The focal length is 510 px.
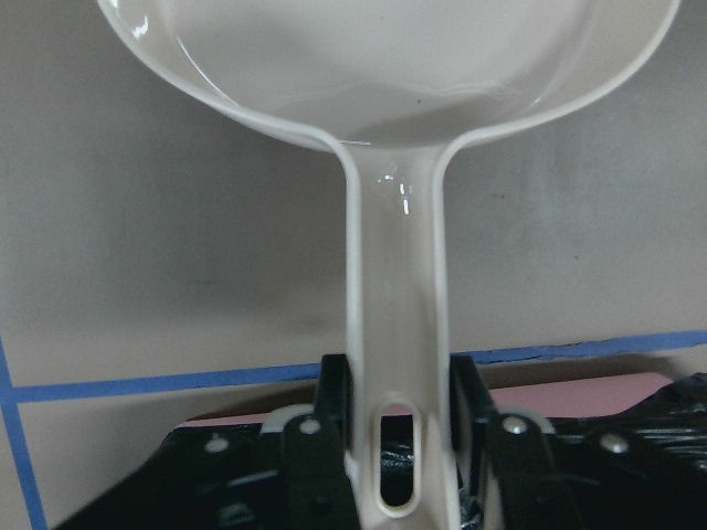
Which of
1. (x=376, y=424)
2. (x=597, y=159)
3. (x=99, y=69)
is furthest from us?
(x=597, y=159)

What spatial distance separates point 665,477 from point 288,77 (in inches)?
7.49

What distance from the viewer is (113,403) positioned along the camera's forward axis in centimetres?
28.1

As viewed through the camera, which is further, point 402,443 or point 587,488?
point 402,443

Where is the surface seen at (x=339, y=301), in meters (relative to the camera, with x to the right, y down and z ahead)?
(-0.010, 0.021, 0.280)

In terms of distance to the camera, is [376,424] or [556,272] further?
[556,272]

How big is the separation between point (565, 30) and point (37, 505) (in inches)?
14.39

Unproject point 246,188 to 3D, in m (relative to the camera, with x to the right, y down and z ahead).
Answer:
(-0.059, -0.040, 0.269)

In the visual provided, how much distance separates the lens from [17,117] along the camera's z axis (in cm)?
25.6

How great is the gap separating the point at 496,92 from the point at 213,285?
0.171 metres

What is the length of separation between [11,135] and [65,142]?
2.7cm

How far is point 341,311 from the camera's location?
281 millimetres

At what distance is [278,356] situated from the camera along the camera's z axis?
0.282 meters

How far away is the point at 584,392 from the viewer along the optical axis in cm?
27.0

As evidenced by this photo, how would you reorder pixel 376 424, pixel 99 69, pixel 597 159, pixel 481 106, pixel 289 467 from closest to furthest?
pixel 289 467, pixel 376 424, pixel 481 106, pixel 99 69, pixel 597 159

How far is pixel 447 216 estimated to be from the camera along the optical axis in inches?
10.97

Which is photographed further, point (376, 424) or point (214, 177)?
point (214, 177)

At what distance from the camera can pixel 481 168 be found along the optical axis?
27.7 cm

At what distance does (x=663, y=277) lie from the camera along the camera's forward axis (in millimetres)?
291

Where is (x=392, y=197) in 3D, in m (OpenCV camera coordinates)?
(0.011, -0.022, 0.166)

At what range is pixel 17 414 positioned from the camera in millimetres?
279

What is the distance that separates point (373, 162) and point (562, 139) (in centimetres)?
15.8
